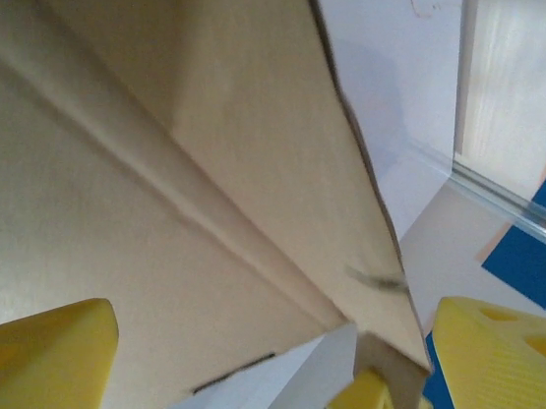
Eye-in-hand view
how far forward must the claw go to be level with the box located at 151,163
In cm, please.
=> approx. 9.5cm
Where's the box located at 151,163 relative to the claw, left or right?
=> left
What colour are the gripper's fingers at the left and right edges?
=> Yellow
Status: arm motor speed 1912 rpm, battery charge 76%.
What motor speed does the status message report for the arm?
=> The status message reports an arm motor speed of 1912 rpm.
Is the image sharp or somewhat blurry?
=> The image is somewhat blurry, with soft edges and little fine detail.
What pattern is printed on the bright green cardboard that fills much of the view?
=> The cardboard is plain brown rather than bright green, and no printed pattern is visible on it.
